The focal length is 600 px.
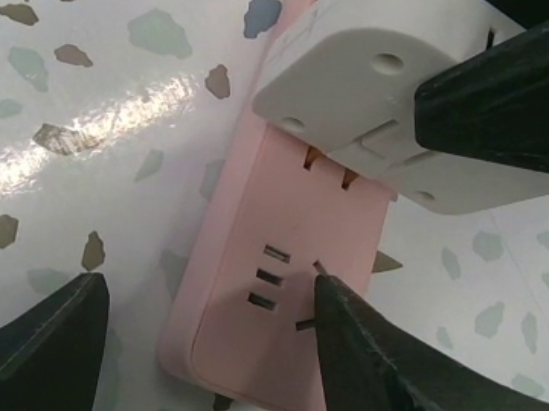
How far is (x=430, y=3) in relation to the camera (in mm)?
103

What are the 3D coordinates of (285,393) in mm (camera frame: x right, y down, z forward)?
(3, 46, 146)

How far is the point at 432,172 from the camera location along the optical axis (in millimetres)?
135

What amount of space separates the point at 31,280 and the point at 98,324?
0.081ft

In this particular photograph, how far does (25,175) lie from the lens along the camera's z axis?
150 mm

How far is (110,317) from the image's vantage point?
0.155 metres

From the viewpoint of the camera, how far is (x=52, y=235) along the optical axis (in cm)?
15.1

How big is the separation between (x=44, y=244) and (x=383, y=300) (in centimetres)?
10.8

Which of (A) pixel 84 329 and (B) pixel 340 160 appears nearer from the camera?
(A) pixel 84 329

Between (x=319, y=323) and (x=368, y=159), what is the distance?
0.040 metres

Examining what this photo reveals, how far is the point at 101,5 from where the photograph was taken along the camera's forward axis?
0.168 m

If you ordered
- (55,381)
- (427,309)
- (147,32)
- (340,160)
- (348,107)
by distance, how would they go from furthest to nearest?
(427,309) → (147,32) → (340,160) → (348,107) → (55,381)

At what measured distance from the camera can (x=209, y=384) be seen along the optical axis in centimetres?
13.8

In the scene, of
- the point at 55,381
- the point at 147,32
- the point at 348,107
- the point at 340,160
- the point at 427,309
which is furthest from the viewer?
the point at 427,309

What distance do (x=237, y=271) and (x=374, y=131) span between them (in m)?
0.047

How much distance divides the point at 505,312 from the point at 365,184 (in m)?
0.094

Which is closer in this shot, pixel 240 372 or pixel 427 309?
pixel 240 372

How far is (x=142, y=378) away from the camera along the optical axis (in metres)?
0.156

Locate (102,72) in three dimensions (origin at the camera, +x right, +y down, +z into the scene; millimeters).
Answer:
(-49, -38, 165)

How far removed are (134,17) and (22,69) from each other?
3.7cm

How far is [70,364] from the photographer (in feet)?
0.367

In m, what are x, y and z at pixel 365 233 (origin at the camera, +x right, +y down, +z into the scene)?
(0.025, 0.008, 0.165)

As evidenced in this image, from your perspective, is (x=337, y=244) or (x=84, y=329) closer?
(x=84, y=329)
